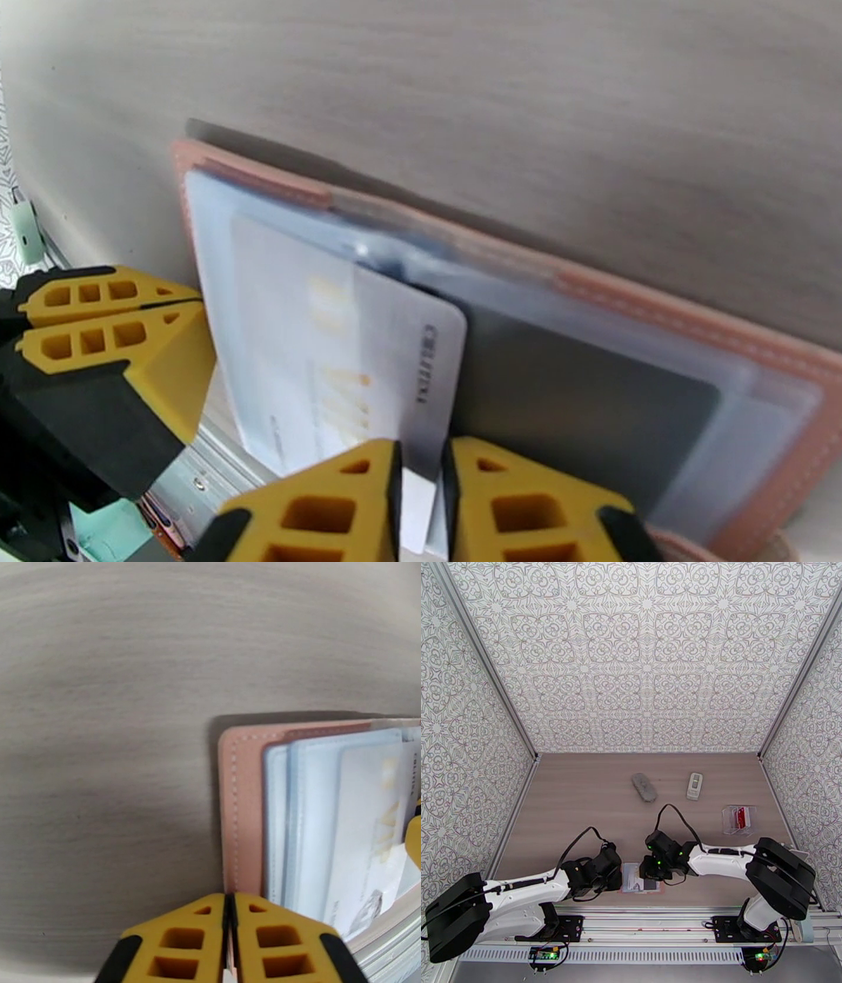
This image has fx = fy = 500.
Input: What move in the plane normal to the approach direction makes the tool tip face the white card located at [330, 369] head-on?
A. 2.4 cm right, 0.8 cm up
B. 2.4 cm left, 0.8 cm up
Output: B
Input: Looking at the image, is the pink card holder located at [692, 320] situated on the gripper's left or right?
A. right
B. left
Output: A
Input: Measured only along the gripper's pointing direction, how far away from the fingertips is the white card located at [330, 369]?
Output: 1.8 cm
